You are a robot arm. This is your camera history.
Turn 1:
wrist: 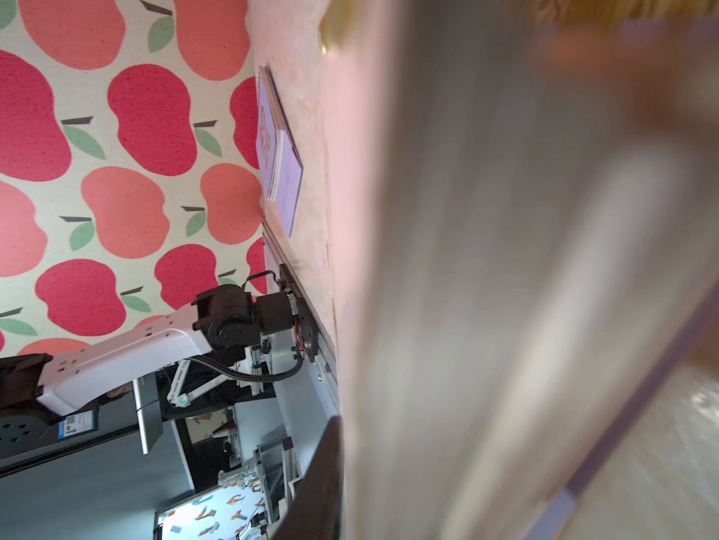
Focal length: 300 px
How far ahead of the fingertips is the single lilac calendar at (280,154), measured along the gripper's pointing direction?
approx. 415 mm
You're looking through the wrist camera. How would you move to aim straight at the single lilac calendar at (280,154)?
left: 128 mm, then up: 21 mm
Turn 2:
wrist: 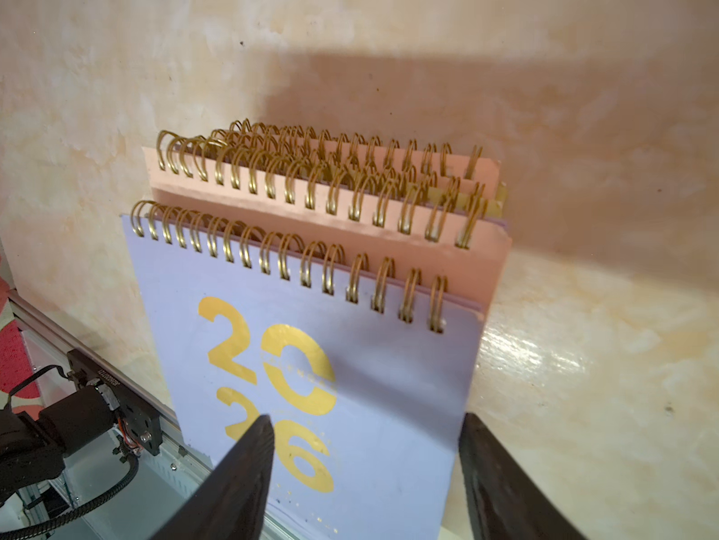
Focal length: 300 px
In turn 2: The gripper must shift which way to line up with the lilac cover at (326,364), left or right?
left
